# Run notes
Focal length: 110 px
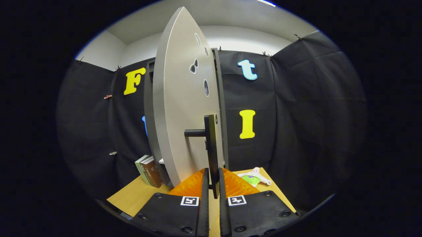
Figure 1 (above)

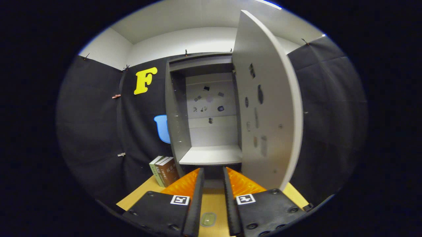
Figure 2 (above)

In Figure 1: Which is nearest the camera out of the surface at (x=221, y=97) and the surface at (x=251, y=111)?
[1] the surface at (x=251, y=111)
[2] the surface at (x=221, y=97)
2
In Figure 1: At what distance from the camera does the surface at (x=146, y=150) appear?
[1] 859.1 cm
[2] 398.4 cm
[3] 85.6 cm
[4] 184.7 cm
3
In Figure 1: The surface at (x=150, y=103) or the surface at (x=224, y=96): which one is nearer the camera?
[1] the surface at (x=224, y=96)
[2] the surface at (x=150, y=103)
2
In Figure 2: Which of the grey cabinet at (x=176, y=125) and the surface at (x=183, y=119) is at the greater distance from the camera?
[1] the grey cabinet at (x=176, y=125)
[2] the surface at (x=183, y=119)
2
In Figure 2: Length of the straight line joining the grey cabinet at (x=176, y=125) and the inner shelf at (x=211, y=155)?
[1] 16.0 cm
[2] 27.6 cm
2
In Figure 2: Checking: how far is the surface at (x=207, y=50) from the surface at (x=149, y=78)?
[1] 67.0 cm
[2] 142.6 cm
1
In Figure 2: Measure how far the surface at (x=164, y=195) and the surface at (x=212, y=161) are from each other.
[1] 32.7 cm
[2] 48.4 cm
2
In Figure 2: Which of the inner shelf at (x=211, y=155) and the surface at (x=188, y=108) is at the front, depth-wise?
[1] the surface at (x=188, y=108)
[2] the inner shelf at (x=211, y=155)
2
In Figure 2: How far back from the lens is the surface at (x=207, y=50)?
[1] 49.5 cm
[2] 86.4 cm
2
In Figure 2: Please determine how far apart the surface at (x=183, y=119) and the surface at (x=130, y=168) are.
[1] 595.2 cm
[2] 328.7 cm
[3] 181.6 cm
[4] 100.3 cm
4
